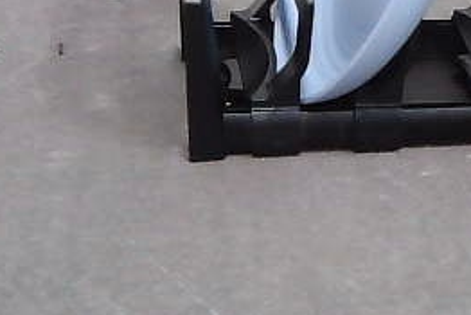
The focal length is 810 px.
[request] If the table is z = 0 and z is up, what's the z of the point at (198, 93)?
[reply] 35 mm.
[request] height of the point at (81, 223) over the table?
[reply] 0 mm.
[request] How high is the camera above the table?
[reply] 210 mm.
